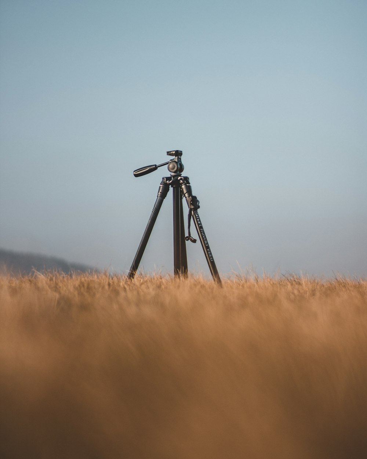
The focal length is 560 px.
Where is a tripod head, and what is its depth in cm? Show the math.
Pixel: (171, 166)
Edges: (133, 174), (181, 161)
Size in pixels = √((181 - 133)² + (174 - 161)²) = 50 px
Actual size ≈ 25.0 cm
Distance = focal length × actual size / size in pixels = 560 × 25.0 / 50 = 280.0 cm
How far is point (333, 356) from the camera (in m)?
1.731
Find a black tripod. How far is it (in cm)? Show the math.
Pixel: (178, 217)
Edges: (167, 152), (184, 276)
Size in pixels = √((184 - 167)² + (276 - 152)²) = 125 px
Actual size ≈ 63.6 cm
Distance = focal length × actual size / size in pixels = 560 × 63.6 / 125 = 284.9 cm
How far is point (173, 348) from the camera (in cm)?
172.9
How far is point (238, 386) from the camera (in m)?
1.614
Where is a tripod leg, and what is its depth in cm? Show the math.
Pixel: (199, 227)
Edges: (182, 176), (219, 284)
Size in pixels = √((219 - 182)² + (284 - 176)²) = 114 px
Actual size ≈ 56.5 cm
Distance = focal length × actual size / size in pixels = 560 × 56.5 / 114 = 277.5 cm
